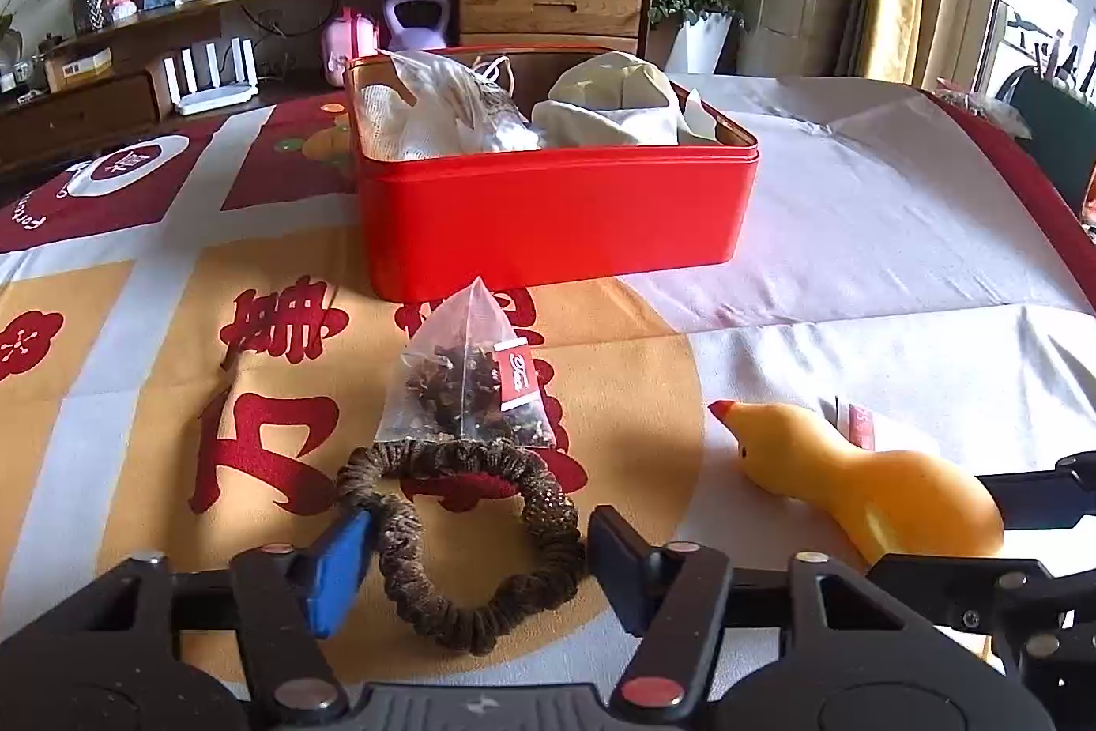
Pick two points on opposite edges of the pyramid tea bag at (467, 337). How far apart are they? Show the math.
True size ≈ 4.6 cm
Edges: (464, 439), (470, 283)
Apparent size = √((470 − 464)² + (439 − 283)²) = 156 px
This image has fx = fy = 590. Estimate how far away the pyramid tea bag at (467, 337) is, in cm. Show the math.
Depth = focal length × true size ÷ apparent size = 590 × 4.6 ÷ 156 = 17.4 cm
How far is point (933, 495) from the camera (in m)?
0.125
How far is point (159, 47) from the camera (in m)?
1.286
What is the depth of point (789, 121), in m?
0.428
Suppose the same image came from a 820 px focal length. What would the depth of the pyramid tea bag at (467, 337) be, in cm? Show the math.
Depth = focal length × true size ÷ apparent size = 820 × 4.6 ÷ 156 = 24.2 cm
